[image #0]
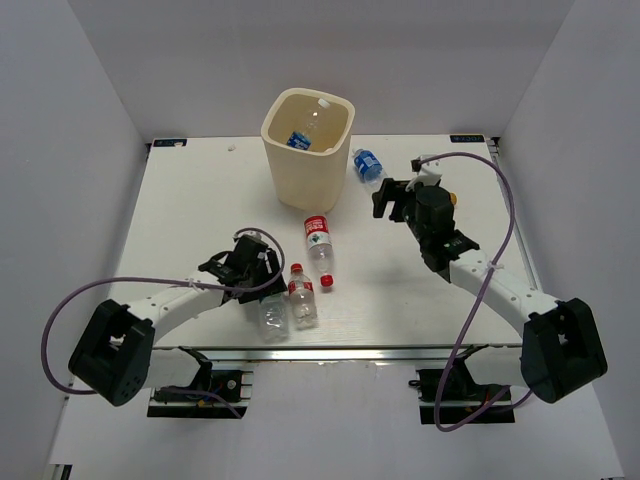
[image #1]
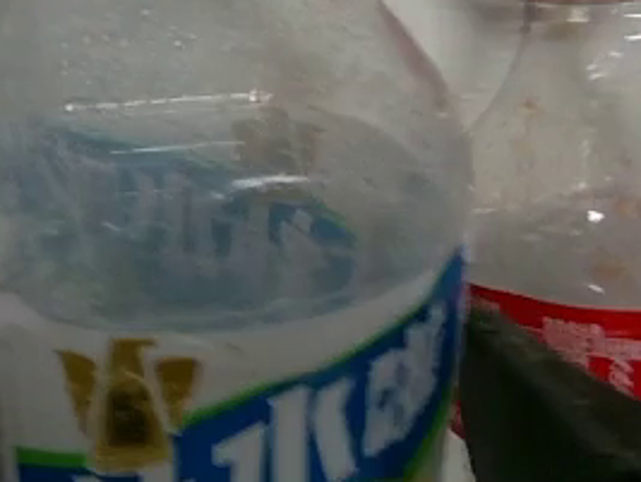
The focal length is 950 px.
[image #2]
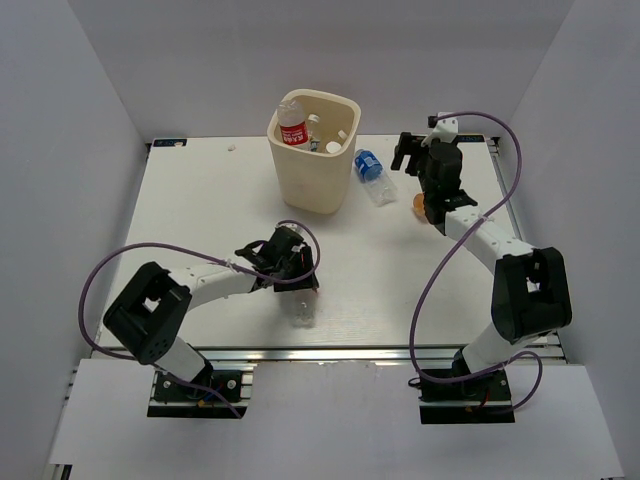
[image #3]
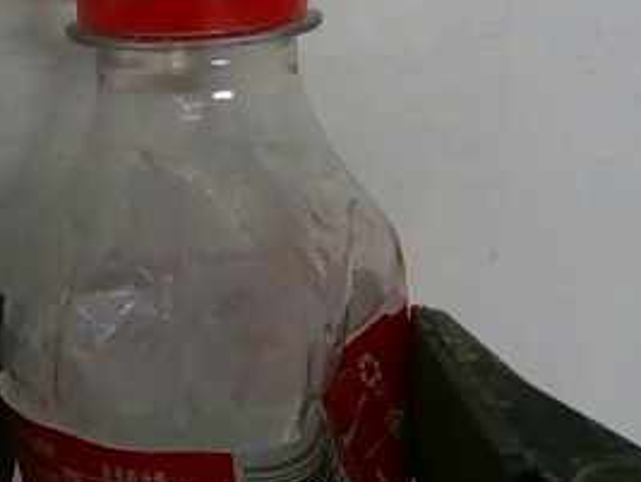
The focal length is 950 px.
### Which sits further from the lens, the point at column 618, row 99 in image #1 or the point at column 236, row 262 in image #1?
point at column 618, row 99 in image #1

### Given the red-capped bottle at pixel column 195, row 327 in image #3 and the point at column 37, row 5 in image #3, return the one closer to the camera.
red-capped bottle at pixel column 195, row 327 in image #3

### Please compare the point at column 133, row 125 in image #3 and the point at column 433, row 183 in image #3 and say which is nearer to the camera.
point at column 133, row 125 in image #3

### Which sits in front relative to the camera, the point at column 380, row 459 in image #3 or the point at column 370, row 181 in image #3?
point at column 380, row 459 in image #3

